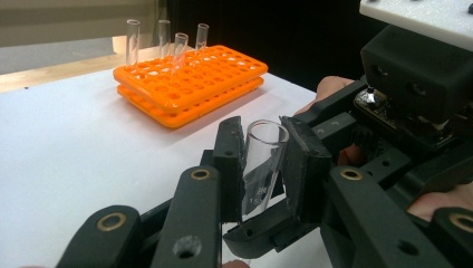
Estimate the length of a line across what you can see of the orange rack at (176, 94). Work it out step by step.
Real size ≈ 24.0 cm
Opposite edges: (129, 101), (267, 70)
Size in pixels = √((267 - 129)² + (101 - 70)²) = 141 px
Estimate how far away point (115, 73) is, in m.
0.333
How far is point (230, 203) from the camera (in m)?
0.081
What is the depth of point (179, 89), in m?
0.323
